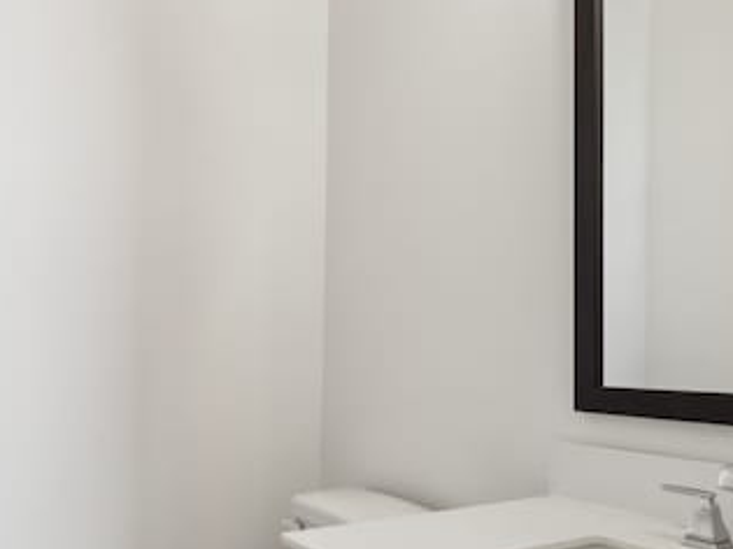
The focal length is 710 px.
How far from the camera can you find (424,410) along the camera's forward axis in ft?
4.97

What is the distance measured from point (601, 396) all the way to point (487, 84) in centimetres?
65

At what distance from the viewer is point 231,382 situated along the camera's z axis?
5.50ft

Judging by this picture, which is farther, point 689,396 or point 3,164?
point 3,164

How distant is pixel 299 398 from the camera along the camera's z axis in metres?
1.79

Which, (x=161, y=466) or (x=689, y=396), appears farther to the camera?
(x=161, y=466)

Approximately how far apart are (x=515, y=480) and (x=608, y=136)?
61 centimetres

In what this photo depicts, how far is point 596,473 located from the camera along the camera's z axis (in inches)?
43.9

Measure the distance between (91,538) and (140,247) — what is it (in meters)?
0.64

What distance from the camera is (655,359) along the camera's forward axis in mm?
1110

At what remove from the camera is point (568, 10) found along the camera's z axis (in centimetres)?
130

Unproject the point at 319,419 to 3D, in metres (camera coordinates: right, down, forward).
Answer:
(-0.12, 0.38, 1.83)

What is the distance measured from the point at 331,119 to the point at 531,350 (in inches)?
35.2

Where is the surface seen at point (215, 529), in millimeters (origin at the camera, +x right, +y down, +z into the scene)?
(-357, 602, 1599)

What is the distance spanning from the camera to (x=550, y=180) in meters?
1.30

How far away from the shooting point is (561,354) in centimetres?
124

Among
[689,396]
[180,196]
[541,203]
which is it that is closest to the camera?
[689,396]

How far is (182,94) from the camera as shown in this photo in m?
1.67

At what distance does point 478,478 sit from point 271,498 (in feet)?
1.92

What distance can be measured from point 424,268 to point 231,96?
2.10 feet

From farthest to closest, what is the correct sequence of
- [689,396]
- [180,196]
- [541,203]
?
[180,196] → [541,203] → [689,396]

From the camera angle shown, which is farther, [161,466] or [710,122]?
[161,466]

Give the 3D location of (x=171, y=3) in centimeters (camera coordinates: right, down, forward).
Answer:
(-45, -60, 167)
